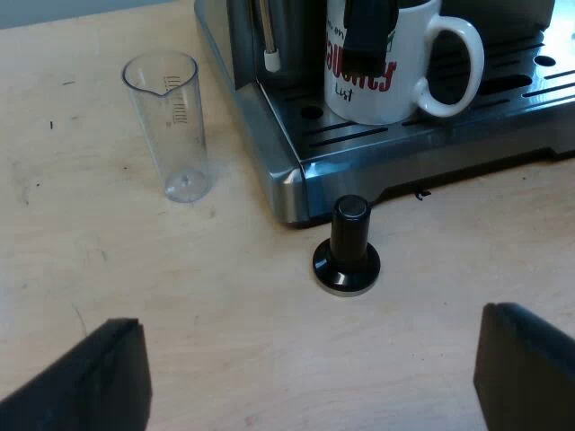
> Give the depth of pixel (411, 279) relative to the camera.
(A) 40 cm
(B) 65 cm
A
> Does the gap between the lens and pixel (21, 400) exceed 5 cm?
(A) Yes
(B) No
A
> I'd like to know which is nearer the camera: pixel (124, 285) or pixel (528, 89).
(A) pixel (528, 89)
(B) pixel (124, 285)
B
